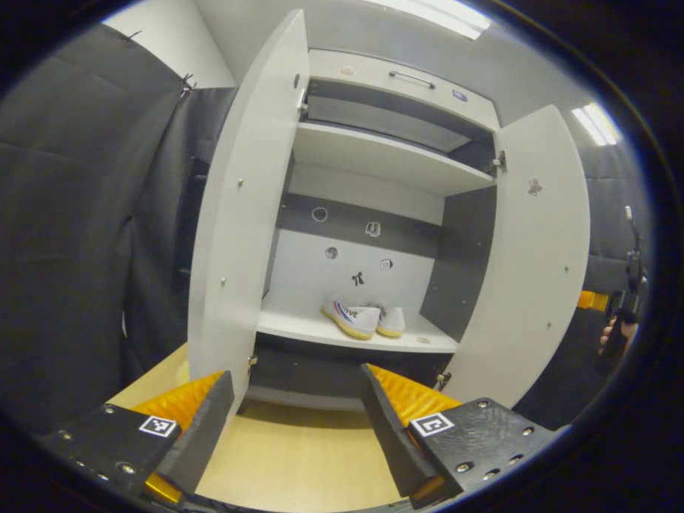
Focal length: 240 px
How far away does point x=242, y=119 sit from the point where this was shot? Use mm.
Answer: approx. 152 millimeters
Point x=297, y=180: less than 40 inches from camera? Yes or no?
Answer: yes
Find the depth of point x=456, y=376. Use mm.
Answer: approx. 453 millimeters
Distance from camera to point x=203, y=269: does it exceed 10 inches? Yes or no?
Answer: no
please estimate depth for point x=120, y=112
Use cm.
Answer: approx. 43.6 centimeters
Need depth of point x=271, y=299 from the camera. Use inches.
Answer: approx. 24.1 inches
